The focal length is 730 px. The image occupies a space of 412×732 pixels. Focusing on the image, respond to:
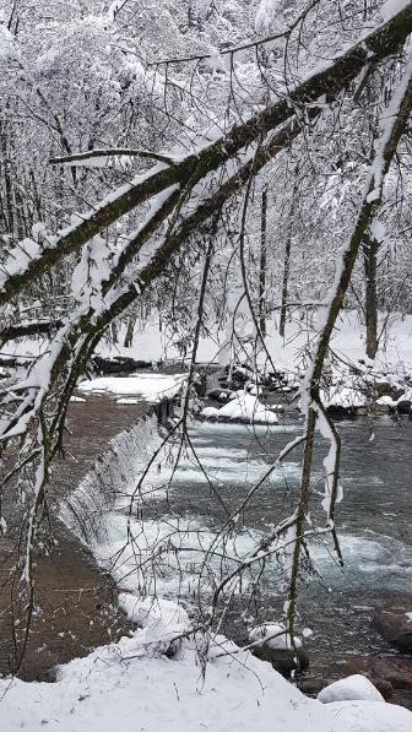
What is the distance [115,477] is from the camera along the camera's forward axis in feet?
42.3

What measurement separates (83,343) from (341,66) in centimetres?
120

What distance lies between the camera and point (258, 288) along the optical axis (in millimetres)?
2753

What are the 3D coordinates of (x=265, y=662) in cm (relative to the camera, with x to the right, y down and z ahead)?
(49, 242, 586)

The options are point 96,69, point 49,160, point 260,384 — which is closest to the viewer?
point 49,160

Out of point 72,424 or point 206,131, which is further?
point 72,424

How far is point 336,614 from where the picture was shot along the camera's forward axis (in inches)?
333

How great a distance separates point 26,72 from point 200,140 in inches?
928

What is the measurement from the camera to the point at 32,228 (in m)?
2.32

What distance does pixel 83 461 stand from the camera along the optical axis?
12334mm

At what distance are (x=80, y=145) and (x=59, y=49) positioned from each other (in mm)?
2917

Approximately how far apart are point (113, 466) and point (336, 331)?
10.4 m

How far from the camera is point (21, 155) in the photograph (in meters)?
22.7

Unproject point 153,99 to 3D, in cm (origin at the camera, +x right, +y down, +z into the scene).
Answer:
(-19, -97, 278)

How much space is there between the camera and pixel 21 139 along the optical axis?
2518 cm

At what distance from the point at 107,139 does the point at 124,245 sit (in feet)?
74.6

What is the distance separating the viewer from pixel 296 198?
296 cm

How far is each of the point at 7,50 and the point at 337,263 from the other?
71.9ft

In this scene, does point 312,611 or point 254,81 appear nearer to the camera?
point 254,81

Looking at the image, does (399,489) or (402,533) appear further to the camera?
(399,489)

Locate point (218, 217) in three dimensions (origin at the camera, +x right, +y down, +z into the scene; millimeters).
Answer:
(41, -499, 2546)

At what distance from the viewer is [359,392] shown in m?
2.97

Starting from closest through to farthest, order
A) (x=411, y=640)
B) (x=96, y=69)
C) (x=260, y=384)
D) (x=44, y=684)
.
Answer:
1. (x=260, y=384)
2. (x=44, y=684)
3. (x=411, y=640)
4. (x=96, y=69)
